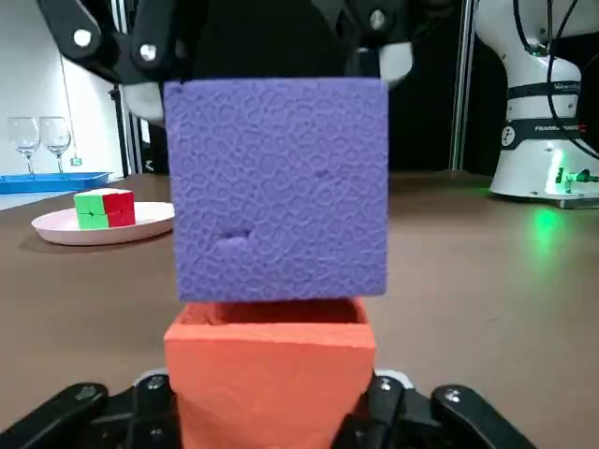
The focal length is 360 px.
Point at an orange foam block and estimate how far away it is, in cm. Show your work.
Location: (269, 376)
Opposite edges: (170, 379), (371, 373)
Apparent size = sqrt((371 - 170)^2 + (379 - 373)^2) = 201 px
Actual size: about 5.7 cm
Distance from the camera = focal length * actual size / apparent size = 360 * 5.7 / 201 = 10.2 cm
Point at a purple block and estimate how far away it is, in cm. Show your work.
Location: (279, 172)
Opposite edges: (275, 80), (279, 299)
Apparent size = sqrt((279 - 275)^2 + (299 - 80)^2) = 219 px
Actual size: about 5.6 cm
Distance from the camera = focal length * actual size / apparent size = 360 * 5.6 / 219 = 9.2 cm
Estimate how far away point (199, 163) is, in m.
0.089
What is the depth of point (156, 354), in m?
0.204
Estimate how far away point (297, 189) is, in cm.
9.1
